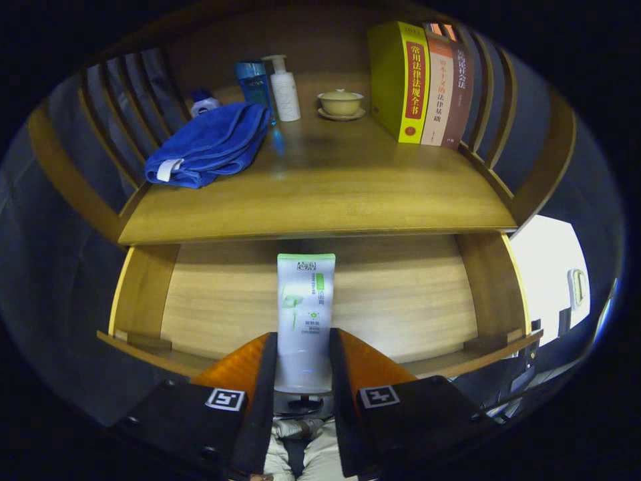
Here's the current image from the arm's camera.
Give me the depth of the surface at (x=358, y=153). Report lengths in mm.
290 mm
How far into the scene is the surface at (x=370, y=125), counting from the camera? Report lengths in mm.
354 mm
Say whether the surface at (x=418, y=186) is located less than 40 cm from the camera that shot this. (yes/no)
Yes
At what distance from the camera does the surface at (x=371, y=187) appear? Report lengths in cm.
24.0 cm
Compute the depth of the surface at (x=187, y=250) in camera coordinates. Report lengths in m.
0.344 m
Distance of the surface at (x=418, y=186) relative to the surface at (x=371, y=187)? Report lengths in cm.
6.0 cm
